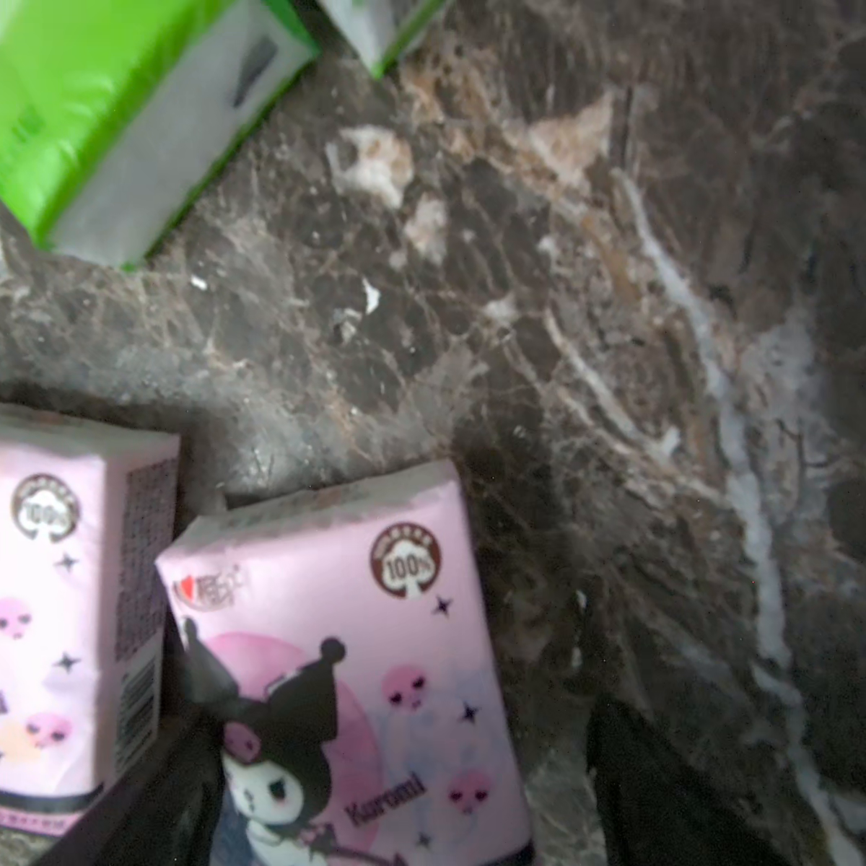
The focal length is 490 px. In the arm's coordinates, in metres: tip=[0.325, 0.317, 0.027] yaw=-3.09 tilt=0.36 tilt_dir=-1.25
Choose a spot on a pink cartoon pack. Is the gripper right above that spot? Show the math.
Pink cartoon pack: at (340, 660)
Where the gripper would land: (406, 722)
Offset right in the picture ≈ -0.009 m
Offset up in the picture ≈ 0.019 m
Picture right, in the arm's axes = (cos(yaw), sin(yaw)) = (cos(-3.09), sin(-3.09)) = (-0.999, -0.052)
Picture up, in the arm's axes = (-sin(yaw), cos(yaw)) = (0.052, -0.999)
Move = offset right × picture right + offset up × picture up = -0.009 × (-0.999, -0.052) + 0.019 × (0.052, -0.999) = (0.010, -0.019) m
Target = tip + move = (0.325, 0.317) + (0.010, -0.019) = (0.335, 0.298) m
Length of the move = √(0.010² + (-0.019)²) = 0.021 m
Lined up (within 0.02 m)? 0.021 ≥ 0.02, so no
